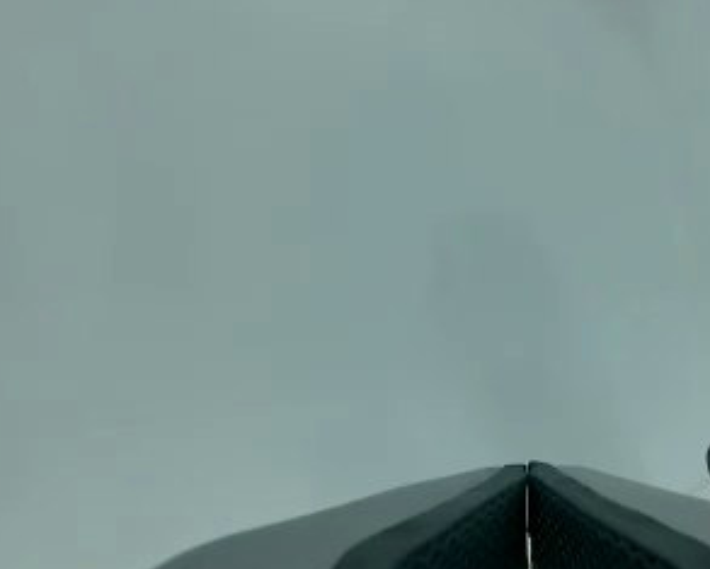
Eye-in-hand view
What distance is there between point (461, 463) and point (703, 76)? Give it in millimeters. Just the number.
1117

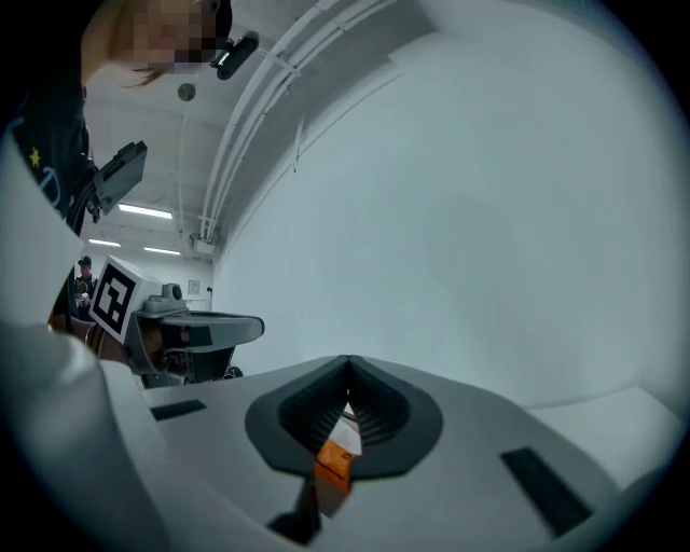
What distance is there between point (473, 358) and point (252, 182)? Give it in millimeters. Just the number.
2889

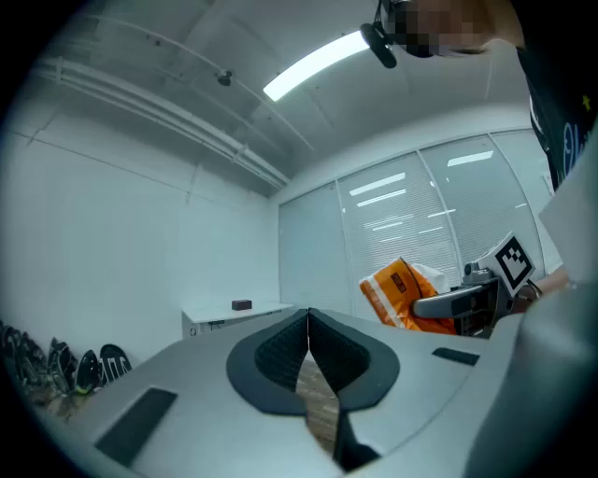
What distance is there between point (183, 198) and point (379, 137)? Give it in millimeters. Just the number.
3063

